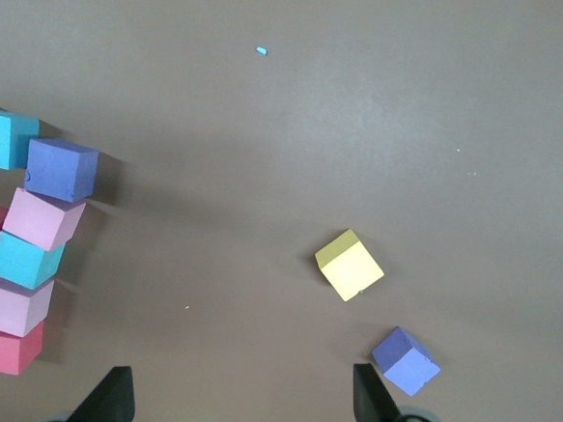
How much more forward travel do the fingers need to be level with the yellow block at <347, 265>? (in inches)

12.3 in

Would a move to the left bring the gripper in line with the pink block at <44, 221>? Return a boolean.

True

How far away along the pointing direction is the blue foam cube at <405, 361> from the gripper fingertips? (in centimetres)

33.7 cm

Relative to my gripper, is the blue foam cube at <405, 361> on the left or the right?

Right

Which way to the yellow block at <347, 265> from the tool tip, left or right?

Right

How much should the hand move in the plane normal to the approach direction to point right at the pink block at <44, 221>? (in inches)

10.3 in to the left; 1.6 in up

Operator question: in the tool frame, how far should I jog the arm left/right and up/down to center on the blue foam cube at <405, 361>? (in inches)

8.1 in to the right; 6.3 in down

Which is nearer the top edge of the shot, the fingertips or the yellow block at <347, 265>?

The yellow block at <347, 265>

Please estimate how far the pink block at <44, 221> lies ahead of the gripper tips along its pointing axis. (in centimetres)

30.3 cm

